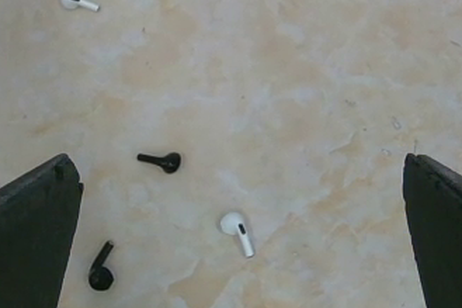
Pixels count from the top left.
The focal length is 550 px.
**Question:** If I draw an arrow from the gripper to the black earbud seen at (99,274), does it point left or right?
**Answer:** Left

**Question:** If someone meant to list the black earbud seen at (99,274) and the white earbud seen at (233,225) from left to right but mistakenly went right to left, which would they name first, the white earbud seen at (233,225) or the black earbud seen at (99,274)?
**Answer:** The white earbud

**Question:** Which of the black earbud seen at (99,274) or the white earbud seen at (233,225) sits with a smaller gap to the image's upper border?
**Answer:** The white earbud

